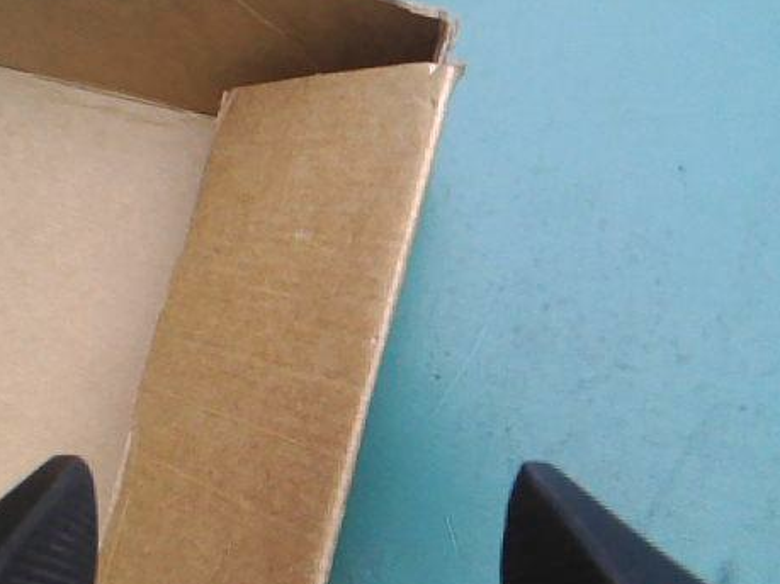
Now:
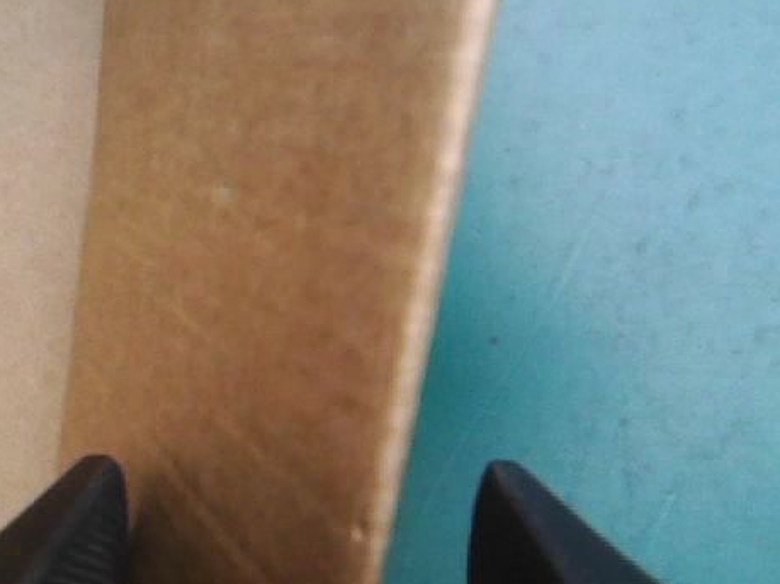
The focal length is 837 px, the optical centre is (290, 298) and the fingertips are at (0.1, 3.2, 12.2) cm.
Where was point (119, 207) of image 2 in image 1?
[216, 252]
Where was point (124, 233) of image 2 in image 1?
[220, 263]
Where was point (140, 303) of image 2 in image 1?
[233, 293]
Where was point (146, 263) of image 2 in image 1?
[241, 273]
